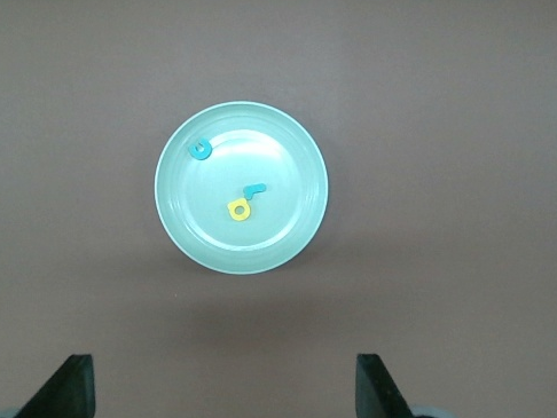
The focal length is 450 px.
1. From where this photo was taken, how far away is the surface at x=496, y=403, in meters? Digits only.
0.568
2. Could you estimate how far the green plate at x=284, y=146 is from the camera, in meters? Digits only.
0.519
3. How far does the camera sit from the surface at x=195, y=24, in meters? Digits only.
0.509
